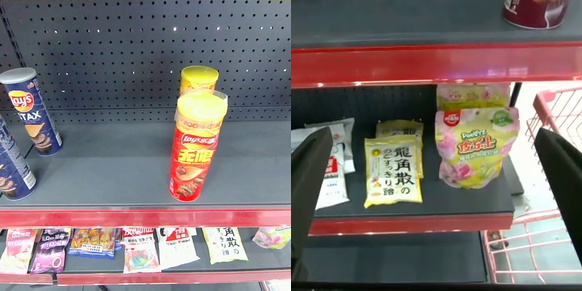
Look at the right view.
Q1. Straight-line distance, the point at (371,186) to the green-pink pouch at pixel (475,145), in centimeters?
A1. Approx. 27.1 centimeters

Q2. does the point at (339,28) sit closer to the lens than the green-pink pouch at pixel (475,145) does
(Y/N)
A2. Y

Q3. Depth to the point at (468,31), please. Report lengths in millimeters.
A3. Approx. 317 millimeters

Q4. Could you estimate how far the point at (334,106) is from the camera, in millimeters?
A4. Approx. 720 millimeters

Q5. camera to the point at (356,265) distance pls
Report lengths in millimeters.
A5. Approx. 906 millimeters

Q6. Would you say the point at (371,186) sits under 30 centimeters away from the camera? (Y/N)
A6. N

